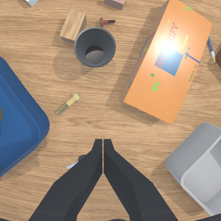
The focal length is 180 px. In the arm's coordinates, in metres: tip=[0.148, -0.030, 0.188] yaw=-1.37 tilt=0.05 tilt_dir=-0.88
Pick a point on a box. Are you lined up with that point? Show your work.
Box: at (167, 61)
Spot straight below the gripper: (98, 111)
Offset right in the image ~ 0.127 m
Offset up in the image ~ 0.101 m
Image right, in the arm's axes = (cos(yaw), sin(yaw)) = (cos(-1.37), sin(-1.37)) = (0.199, -0.980)
Image up, in the arm's axes = (-sin(yaw), cos(yaw)) = (0.980, 0.199)
Move = offset right * image right + offset up * image up = 0.127 * (0.199, -0.980) + 0.101 * (0.980, 0.199) = (0.124, -0.104) m
Target = tip + move = (0.148, -0.030) + (0.124, -0.104) = (0.272, -0.134) m
Length of the move = sqrt(0.124**2 + (-0.104)**2) = 0.162 m
Lined up (within 0.02 m)? 0.162 >= 0.02, so no
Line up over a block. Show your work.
Block: at (73, 26)
Spot straight below the gripper: (98, 111)
Offset right in the image ~ -0.049 m
Offset up in the image ~ 0.167 m
Image right, in the arm's axes = (cos(yaw), sin(yaw)) = (cos(-1.37), sin(-1.37)) = (0.199, -0.980)
Image up, in the arm's axes = (-sin(yaw), cos(yaw)) = (0.980, 0.199)
Move = offset right * image right + offset up * image up = -0.049 * (0.199, -0.980) + 0.167 * (0.980, 0.199) = (0.154, 0.081) m
Target = tip + move = (0.148, -0.030) + (0.154, 0.081) = (0.302, 0.051) m
Length of the move = sqrt(0.154**2 + 0.081**2) = 0.174 m
Lined up before the move (within 0.02 m)? 0.174 >= 0.02, so no
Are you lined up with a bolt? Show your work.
Bolt: at (69, 102)
Spot straight below the gripper: (98, 111)
Offset right in the image ~ -0.059 m
Offset up in the image ~ 0.019 m
Image right, in the arm's axes = (cos(yaw), sin(yaw)) = (cos(-1.37), sin(-1.37)) = (0.199, -0.980)
Image up, in the arm's axes = (-sin(yaw), cos(yaw)) = (0.980, 0.199)
Move = offset right * image right + offset up * image up = -0.059 * (0.199, -0.980) + 0.019 * (0.980, 0.199) = (0.007, 0.062) m
Target = tip + move = (0.148, -0.030) + (0.007, 0.062) = (0.155, 0.032) m
Length of the move = sqrt(0.007**2 + 0.062**2) = 0.062 m
Lined up (within 0.02 m)? 0.062 >= 0.02, so no
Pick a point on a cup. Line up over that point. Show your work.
Cup: at (94, 47)
Spot straight below the gripper: (98, 111)
Offset right in the image ~ -0.008 m
Offset up in the image ~ 0.133 m
Image right, in the arm's axes = (cos(yaw), sin(yaw)) = (cos(-1.37), sin(-1.37)) = (0.199, -0.980)
Image up, in the arm's axes = (-sin(yaw), cos(yaw)) = (0.980, 0.199)
Move = offset right * image right + offset up * image up = -0.008 * (0.199, -0.980) + 0.133 * (0.980, 0.199) = (0.129, 0.034) m
Target = tip + move = (0.148, -0.030) + (0.129, 0.034) = (0.277, 0.004) m
Length of the move = sqrt(0.129**2 + 0.034**2) = 0.133 m
Lined up before the move (within 0.02 m)? 0.133 >= 0.02, so no
